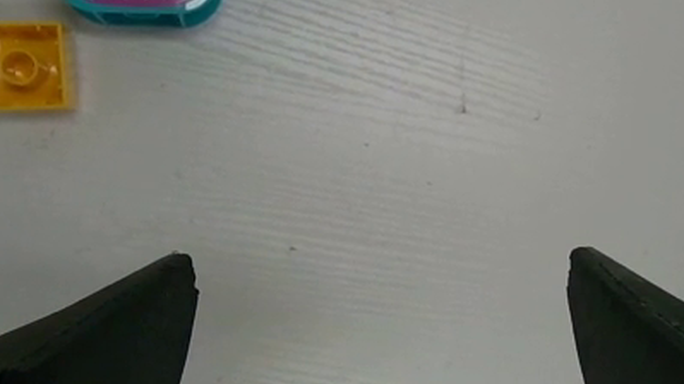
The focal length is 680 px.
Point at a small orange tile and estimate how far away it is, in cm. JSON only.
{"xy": [21, 72], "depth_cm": 24.7}
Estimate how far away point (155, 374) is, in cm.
12.5
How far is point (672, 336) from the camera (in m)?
0.093
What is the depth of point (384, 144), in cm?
30.4
